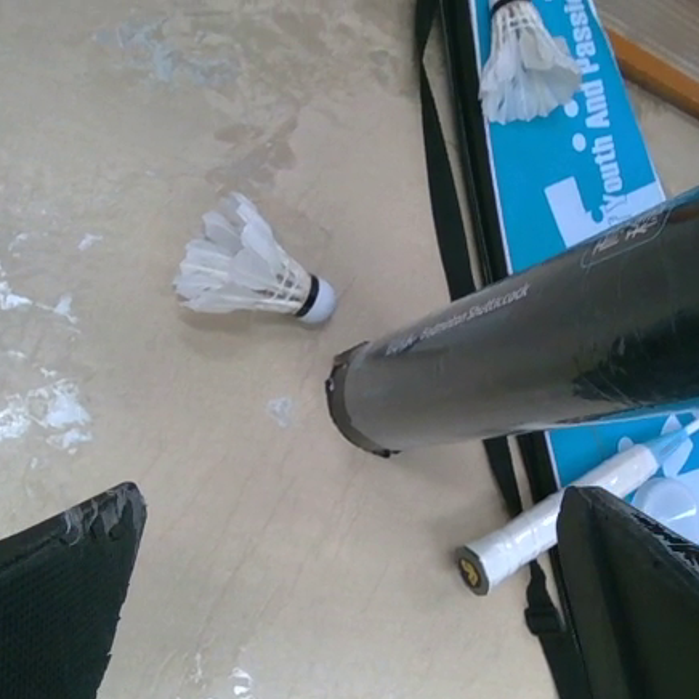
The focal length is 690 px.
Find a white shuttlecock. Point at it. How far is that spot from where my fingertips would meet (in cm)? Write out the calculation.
Where the fingertips would meet: at (365, 502), depth ≈ 14.8 cm
White shuttlecock: at (529, 77), depth ≈ 43.1 cm
Ahead = object depth - fingertip depth = 43.1 - 14.8 = 28.3 cm
Right of the fingertips ≈ 8.8 cm
Down from the fingertips ≈ -21.8 cm
Total distance = √(ahead² + right² + down²) = √(28.3² + 8.8² + (-21.8)²) = 36.8 cm
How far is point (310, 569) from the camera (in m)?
0.387
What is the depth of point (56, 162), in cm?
35.7
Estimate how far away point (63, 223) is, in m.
0.354
